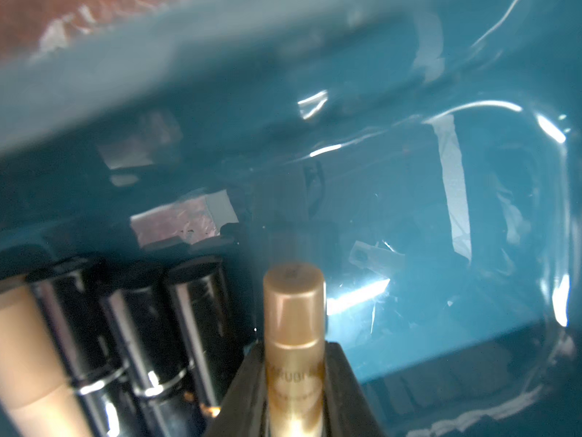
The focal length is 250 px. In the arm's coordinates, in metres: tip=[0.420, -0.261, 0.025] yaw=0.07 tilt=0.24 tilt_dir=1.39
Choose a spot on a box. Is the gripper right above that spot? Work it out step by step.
Box: pixel (420, 227)
Where the gripper would land: (295, 355)
Gap right in the image ≈ 0.048 m
Gap up in the image ≈ 0.046 m
Image right, in the arm's axes = (cos(yaw), sin(yaw)) = (cos(0.07), sin(0.07)) = (0.998, 0.070)
Image up, in the arm's axes = (-sin(yaw), cos(yaw)) = (-0.070, 0.998)
Move = gap right × image right + gap up × image up = 0.048 × (0.998, 0.070) + 0.046 × (-0.070, 0.998) = (0.045, 0.049) m
Goal = tip + move = (0.420, -0.261) + (0.045, 0.049) = (0.465, -0.212) m
Length of the move = √(0.045² + 0.049²) = 0.067 m
Lined up (within 0.02 m)? 0.067 ≥ 0.02, so no
